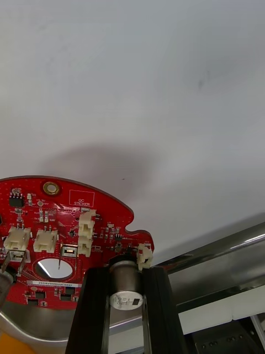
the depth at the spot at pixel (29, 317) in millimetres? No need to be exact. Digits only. 156
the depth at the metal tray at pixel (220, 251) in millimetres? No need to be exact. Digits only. 160
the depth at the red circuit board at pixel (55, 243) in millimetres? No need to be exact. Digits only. 111
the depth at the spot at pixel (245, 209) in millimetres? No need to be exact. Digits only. 155
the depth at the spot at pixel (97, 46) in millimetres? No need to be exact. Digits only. 103
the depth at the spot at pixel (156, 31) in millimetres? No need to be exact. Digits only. 102
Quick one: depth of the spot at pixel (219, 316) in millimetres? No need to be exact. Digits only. 217
